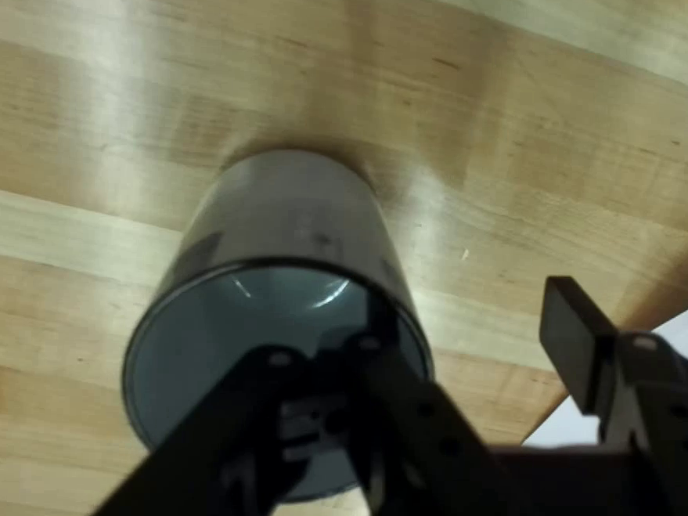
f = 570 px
Question: What distance separates the cup located at (291, 210) from the camera? (Unit: m) Roughly is fine. Return JSON.
Answer: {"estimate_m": 0.16}

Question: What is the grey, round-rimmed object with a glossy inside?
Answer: It is a cup.

Question: Which would the camera see as farther away: point (26, 380) or point (229, 29)? Return JSON.
Answer: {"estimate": "point (26, 380)"}

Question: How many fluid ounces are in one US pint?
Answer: There are 16 US fluid ounces in one US pint.

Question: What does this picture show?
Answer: A dark robotic gripper reaches into a grey cup on a light wooden surface, with part of something white at the right edge.

